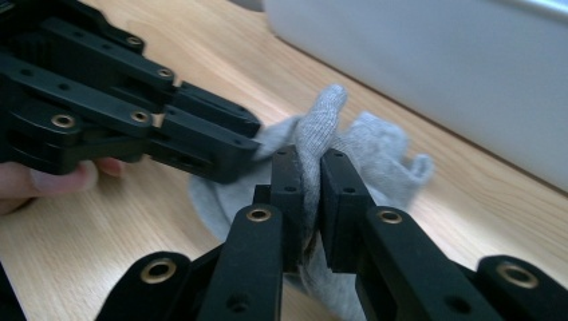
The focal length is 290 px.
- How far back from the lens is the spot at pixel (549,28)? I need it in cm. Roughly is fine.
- The spot at pixel (549,28) sits 10 cm from the camera.
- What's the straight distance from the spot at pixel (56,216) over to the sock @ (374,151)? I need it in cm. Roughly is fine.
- The Euclidean distance from the spot at pixel (56,216) to the sock @ (374,151) measures 16 cm.
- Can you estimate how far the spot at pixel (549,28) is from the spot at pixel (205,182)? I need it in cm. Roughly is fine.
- A string stretched from the spot at pixel (205,182) to the spot at pixel (549,28) would measure 14 cm.
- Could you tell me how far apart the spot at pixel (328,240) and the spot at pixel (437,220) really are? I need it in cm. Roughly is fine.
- The spot at pixel (328,240) and the spot at pixel (437,220) sit about 9 cm from each other.
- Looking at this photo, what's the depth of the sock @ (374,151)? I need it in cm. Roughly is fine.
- The camera sees the sock @ (374,151) at a depth of 13 cm.
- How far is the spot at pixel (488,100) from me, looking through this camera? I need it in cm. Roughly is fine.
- From the viewpoint of this photo, the spot at pixel (488,100) is 14 cm away.
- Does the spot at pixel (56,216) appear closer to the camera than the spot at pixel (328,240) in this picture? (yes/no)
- No
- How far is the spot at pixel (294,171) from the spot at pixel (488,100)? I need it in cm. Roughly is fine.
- distance from the spot at pixel (294,171) to the spot at pixel (488,100) is roughly 11 cm
